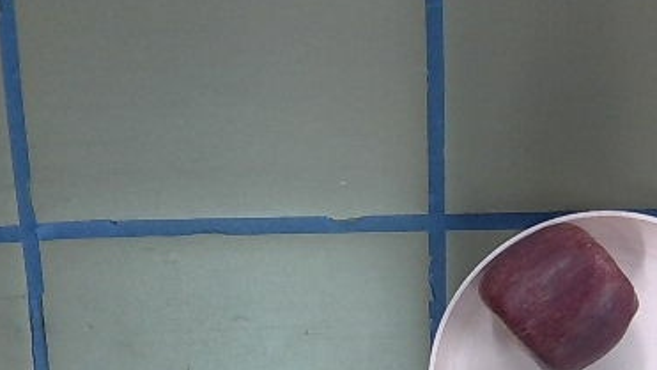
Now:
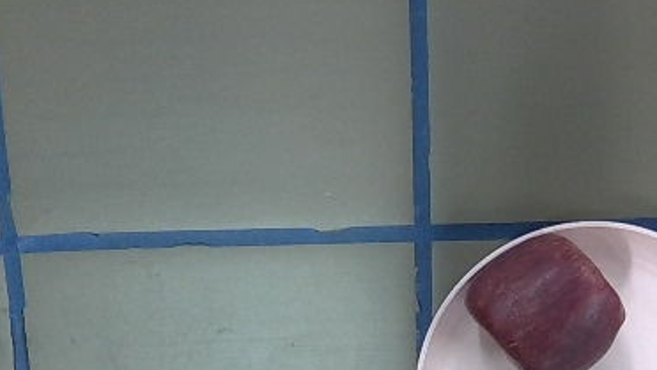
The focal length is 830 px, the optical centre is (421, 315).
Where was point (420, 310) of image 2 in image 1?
[434, 299]
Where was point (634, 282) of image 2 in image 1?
[648, 271]
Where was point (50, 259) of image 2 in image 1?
[68, 246]
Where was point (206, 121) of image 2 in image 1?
[223, 110]
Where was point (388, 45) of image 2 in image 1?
[404, 35]
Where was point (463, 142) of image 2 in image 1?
[477, 132]
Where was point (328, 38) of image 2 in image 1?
[345, 28]
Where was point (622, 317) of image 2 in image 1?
[635, 307]
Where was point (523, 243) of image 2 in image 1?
[537, 232]
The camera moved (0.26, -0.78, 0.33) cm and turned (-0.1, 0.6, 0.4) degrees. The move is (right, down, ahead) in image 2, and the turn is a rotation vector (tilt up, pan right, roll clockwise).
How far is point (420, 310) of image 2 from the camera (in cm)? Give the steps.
Same point in image 1: (434, 299)
Lens distortion: small
Corrected for the turn = (434, 299) rotated by (0.1, -0.6, -0.4) degrees = (425, 297)
Parallax in y = 297 − 310 = -13 px
Pixels from centre = 297 − 315 = -18 px
Depth = (focal length × move down − pixels from centre × move ahead) ÷ parallax = (830 × (-0.78) − (-18) × 0.33) ÷ (-13) = (-647.4 − (-5.94)) ÷ (-13) = -641.46 ÷ (-13) = 49.3 cm
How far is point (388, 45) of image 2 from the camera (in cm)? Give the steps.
Same point in image 1: (404, 35)
Lens distortion: small
Corrected for the turn = (404, 35) rotated by (0.1, -0.6, -0.4) degrees = (393, 33)
Parallax in y = 33 − 45 = -12 px
Pixels from centre = 33 − 315 = -282 px
Depth = (focal length × move down − pixels from centre × move ahead) ÷ parallax = (830 × (-0.78) − (-282) × 0.33) ÷ (-12) = (-647.4 − (-93.06)) ÷ (-12) = -554.34 ÷ (-12) = 46.2 cm
